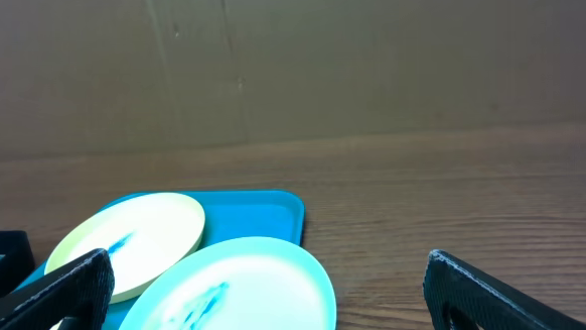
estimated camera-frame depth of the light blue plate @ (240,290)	30.9cm
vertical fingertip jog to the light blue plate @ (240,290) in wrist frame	down 18.0cm
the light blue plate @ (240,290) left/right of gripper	left
